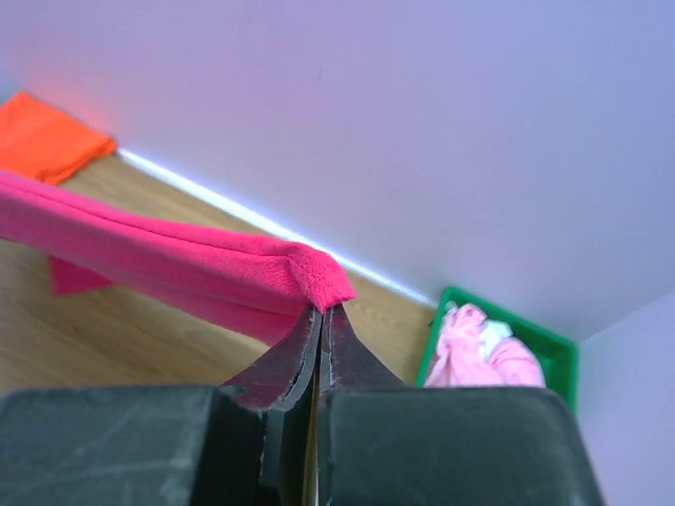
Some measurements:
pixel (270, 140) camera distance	633 millimeters
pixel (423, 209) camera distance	625 millimeters
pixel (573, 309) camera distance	667 millimeters
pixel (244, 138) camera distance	648 millimeters
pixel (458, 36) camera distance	427 millimeters
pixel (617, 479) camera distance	507 millimeters
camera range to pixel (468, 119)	493 millimeters
